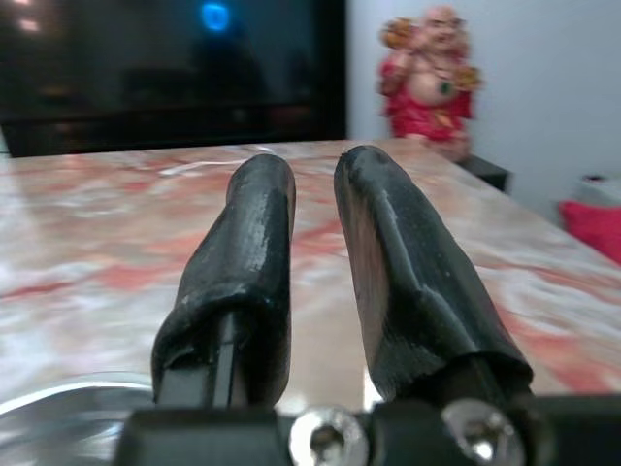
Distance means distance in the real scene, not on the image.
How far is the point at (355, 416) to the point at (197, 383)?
1.1 in
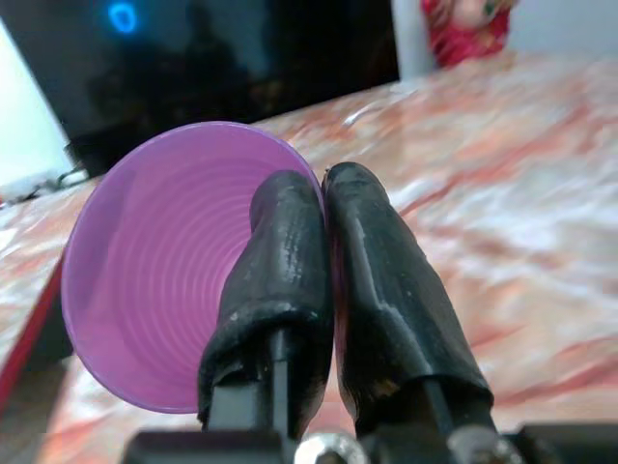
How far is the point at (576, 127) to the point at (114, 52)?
37.8 in
